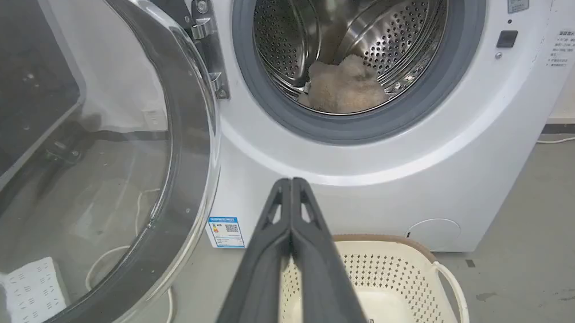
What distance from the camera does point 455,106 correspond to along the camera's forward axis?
1.407 feet

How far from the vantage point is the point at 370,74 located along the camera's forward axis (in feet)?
1.815

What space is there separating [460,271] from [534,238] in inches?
9.22

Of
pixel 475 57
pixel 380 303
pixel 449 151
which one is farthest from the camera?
pixel 380 303

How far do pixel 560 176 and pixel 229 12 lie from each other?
105.1cm

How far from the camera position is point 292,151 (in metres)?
0.506

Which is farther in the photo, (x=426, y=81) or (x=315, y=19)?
(x=315, y=19)

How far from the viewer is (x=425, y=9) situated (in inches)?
26.09

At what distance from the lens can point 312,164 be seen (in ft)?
1.696

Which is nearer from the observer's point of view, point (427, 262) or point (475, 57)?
point (475, 57)

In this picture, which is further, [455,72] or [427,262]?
[427,262]

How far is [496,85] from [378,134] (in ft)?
0.607

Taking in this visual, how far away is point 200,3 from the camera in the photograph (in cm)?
37.7

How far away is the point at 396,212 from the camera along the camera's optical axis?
1.807 feet

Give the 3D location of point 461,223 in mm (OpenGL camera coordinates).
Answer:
(354, -126, -554)

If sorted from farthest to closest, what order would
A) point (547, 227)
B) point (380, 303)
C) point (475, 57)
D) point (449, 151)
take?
point (547, 227), point (380, 303), point (449, 151), point (475, 57)

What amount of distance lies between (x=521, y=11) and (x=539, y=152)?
2.652 ft

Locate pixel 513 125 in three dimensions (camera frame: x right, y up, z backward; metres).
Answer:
(0.348, 0.056, -0.415)

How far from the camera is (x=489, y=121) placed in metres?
0.420

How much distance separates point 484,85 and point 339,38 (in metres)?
0.425

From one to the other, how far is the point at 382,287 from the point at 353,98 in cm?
40.2

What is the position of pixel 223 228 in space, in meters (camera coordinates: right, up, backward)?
(-0.142, -0.150, -0.627)

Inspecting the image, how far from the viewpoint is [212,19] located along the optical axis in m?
0.388
